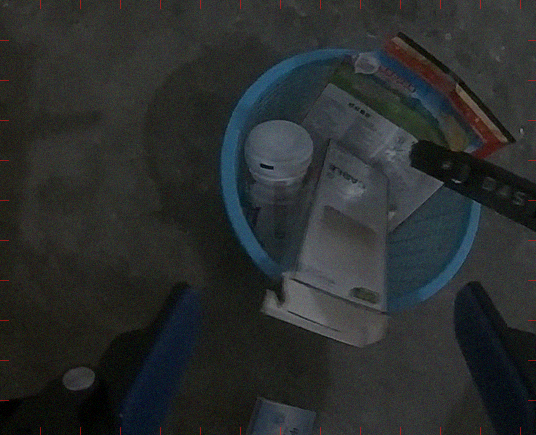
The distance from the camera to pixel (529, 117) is 29in.
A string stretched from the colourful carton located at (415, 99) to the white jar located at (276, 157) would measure 6in.
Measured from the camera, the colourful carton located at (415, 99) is 16in away.
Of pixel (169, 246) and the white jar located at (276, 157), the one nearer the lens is the white jar located at (276, 157).
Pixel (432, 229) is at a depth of 18in.
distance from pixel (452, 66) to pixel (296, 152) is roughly 19in
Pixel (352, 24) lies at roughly 28in from the camera.
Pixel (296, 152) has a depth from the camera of 17in.
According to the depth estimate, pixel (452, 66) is 28in from the camera.
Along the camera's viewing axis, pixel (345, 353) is 23in out.
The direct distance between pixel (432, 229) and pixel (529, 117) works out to 19in.
